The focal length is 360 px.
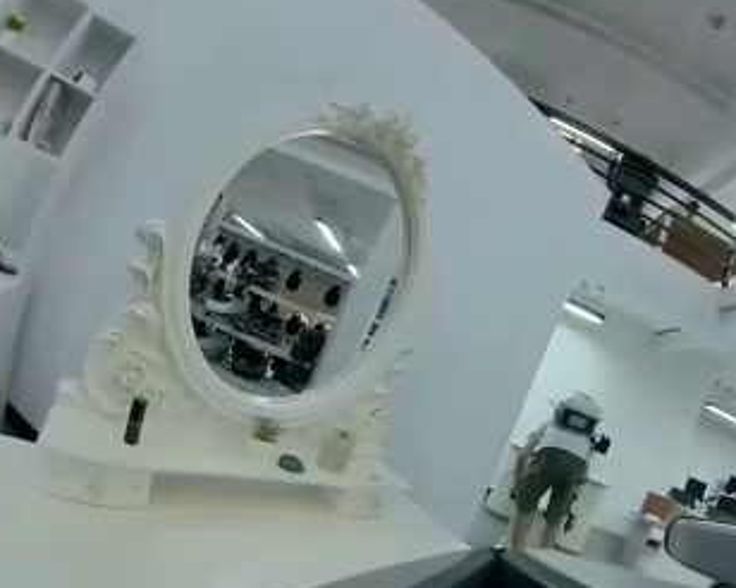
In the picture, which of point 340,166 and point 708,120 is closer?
point 340,166

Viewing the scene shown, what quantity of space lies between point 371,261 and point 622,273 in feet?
8.735

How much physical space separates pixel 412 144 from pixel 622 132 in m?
5.359

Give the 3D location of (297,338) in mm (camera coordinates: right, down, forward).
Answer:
(-157, 94, 834)

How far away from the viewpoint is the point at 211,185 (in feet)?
2.143

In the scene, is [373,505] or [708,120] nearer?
[373,505]

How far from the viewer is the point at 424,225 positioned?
86.9 centimetres

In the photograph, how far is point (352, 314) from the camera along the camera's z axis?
2.894ft

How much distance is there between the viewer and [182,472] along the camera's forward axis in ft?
1.827

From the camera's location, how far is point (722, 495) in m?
2.747

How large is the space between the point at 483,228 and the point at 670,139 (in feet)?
15.855

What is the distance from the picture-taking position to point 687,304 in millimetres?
2340

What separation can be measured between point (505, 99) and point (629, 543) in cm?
433.1

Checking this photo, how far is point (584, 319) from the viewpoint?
350.6 cm

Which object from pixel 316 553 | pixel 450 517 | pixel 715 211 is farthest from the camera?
pixel 715 211

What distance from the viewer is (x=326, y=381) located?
844 millimetres

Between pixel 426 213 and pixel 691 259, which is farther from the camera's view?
pixel 691 259

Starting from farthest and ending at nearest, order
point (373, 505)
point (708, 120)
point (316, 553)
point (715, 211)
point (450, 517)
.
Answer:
point (708, 120), point (715, 211), point (450, 517), point (373, 505), point (316, 553)

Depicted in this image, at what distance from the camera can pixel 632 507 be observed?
9.405 ft

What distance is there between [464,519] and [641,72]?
541.7cm

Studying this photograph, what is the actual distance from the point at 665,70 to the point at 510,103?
4095 mm

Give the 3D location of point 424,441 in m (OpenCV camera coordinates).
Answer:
(0.156, 0.454, 1.063)

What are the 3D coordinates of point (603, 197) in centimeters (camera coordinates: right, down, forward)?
(85.3, -41.3, 118.7)
